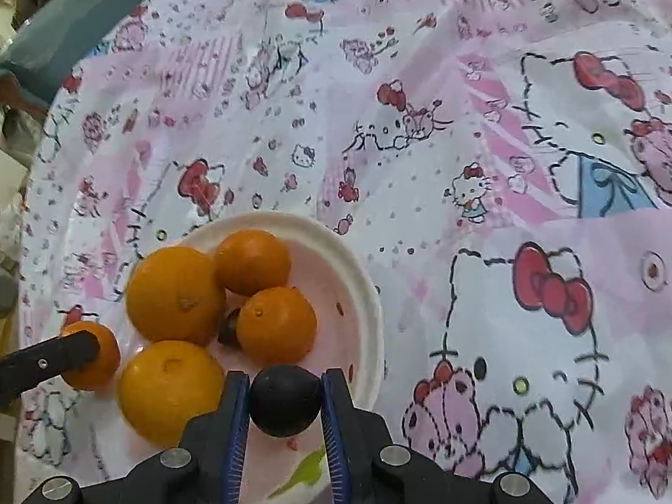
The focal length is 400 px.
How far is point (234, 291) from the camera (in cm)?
23.1
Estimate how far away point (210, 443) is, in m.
0.083
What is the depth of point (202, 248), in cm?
26.5
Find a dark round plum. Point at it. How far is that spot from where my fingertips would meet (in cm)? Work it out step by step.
Where the fingertips would meet: pixel (288, 391), depth ≈ 12.9 cm
Dark round plum: pixel (286, 400), depth ≈ 10.7 cm
Ahead = object depth − fingertip depth = 10.7 − 12.9 = -2.2 cm
Right of the fingertips ≈ -0.1 cm
Down from the fingertips ≈ -0.4 cm
Total distance = √(ahead² + right² + down²) = √((-2.2)² + (-0.1)² + (-0.4)²) = 2.2 cm
